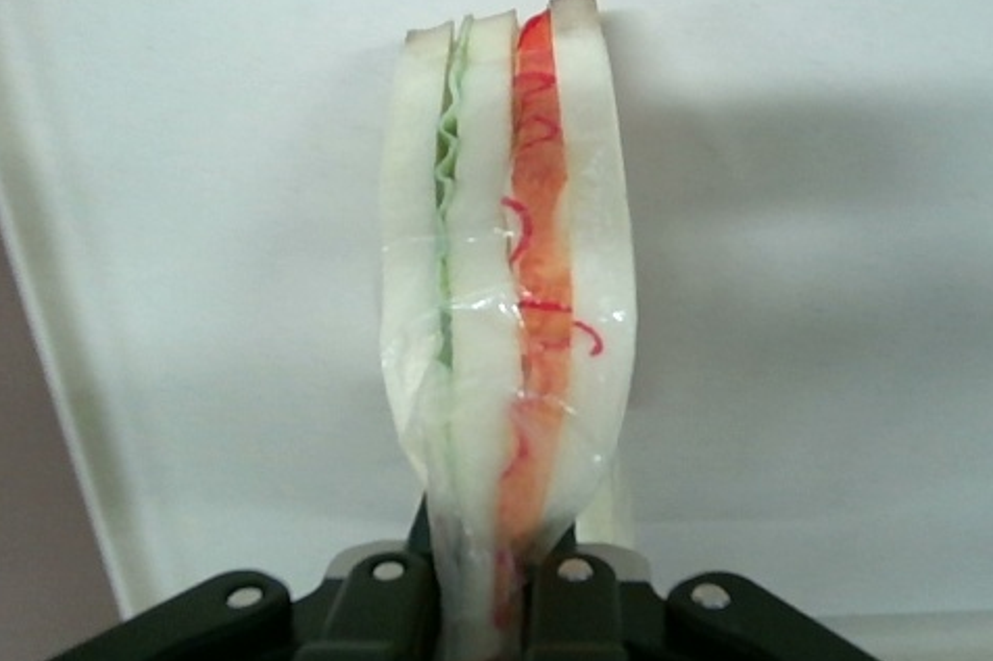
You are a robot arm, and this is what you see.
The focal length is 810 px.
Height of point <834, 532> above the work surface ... 0.0 centimetres
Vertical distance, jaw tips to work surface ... 8.2 centimetres
